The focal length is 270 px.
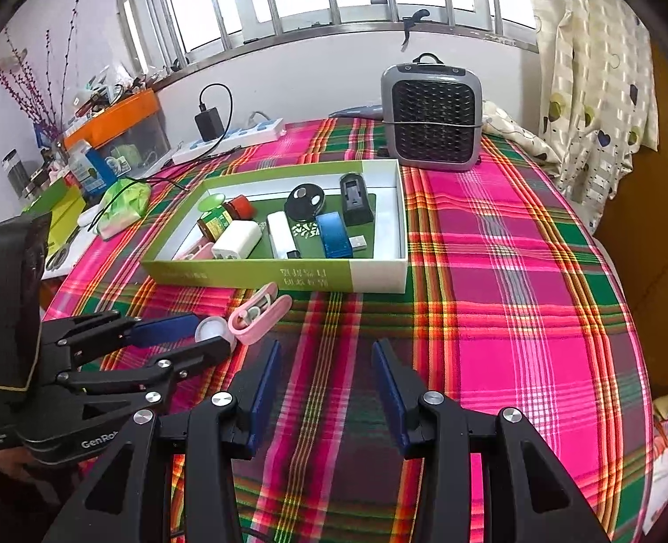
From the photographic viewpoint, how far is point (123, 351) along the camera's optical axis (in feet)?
0.61

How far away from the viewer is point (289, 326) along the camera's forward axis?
187 millimetres

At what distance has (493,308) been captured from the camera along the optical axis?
0.556 ft

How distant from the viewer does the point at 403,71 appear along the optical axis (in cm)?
22.7

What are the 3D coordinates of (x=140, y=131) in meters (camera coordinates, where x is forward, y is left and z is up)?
(0.505, 0.497, 0.369)

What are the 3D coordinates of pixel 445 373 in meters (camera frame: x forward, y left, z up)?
(0.147, -0.068, -0.061)

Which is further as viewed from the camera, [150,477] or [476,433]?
[476,433]

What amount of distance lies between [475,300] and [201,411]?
0.18 metres

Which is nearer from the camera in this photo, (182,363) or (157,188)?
(182,363)

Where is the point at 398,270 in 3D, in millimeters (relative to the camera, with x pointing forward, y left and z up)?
(173, -42, 1)

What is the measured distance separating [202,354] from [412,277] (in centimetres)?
15.5

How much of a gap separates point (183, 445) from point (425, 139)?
0.33 meters

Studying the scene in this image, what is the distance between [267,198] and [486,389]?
286 mm

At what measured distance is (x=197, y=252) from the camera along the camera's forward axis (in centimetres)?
23.0

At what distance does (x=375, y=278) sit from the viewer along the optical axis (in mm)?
183

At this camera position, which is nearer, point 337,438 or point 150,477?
point 150,477

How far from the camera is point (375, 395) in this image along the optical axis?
0.479ft

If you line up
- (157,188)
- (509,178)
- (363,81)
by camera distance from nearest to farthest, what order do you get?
(509,178) → (157,188) → (363,81)

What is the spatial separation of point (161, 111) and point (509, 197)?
0.85 metres

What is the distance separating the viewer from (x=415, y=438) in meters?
0.07

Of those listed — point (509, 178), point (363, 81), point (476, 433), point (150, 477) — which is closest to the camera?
point (150, 477)

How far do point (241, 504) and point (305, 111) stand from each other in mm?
734

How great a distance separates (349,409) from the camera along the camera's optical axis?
142 millimetres
